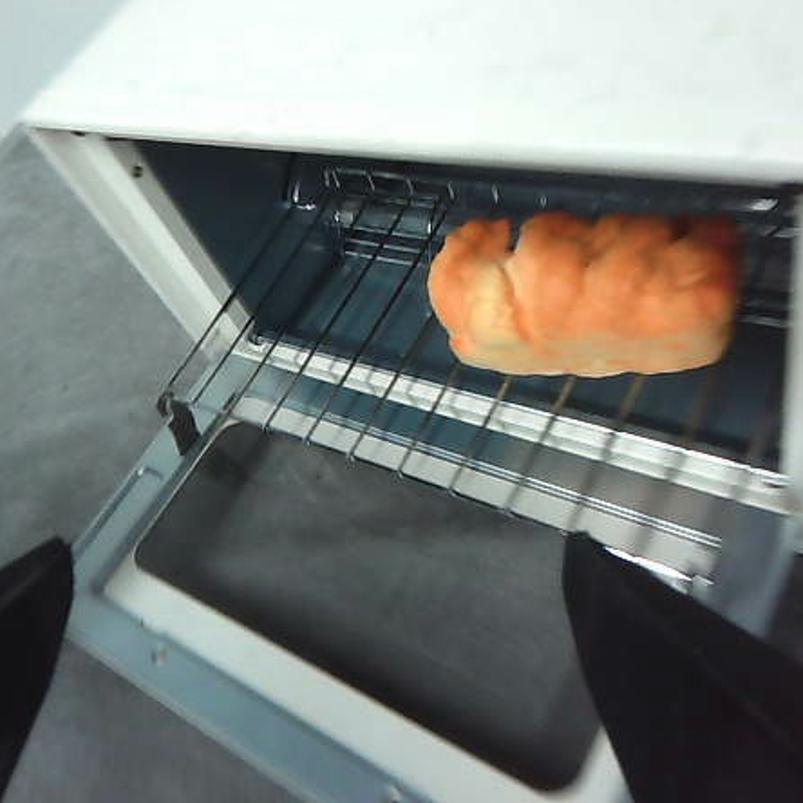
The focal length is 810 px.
From the camera's viewpoint, the closer of the bread and the oven is the oven.
Edge to edge, the bread spans 0.06 metres.
The length of the bread is about 0.11 metres.
